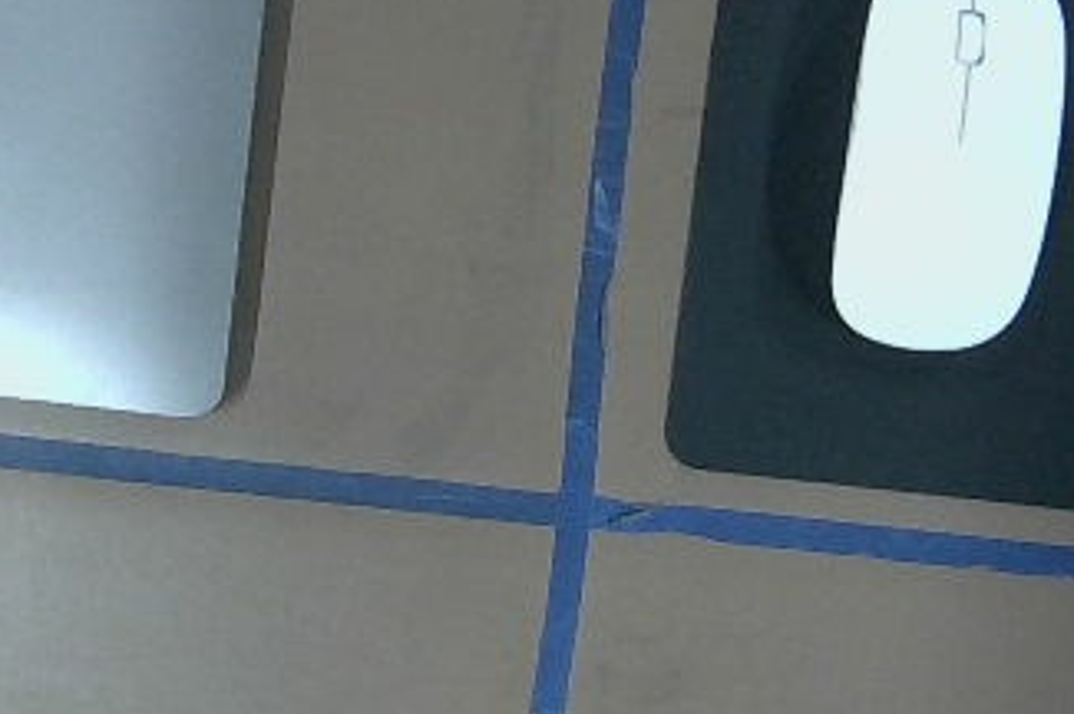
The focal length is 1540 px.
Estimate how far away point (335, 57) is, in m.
0.447
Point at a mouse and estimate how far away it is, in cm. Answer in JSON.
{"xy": [959, 87], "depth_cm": 42.6}
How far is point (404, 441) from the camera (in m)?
0.455
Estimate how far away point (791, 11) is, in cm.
44.8
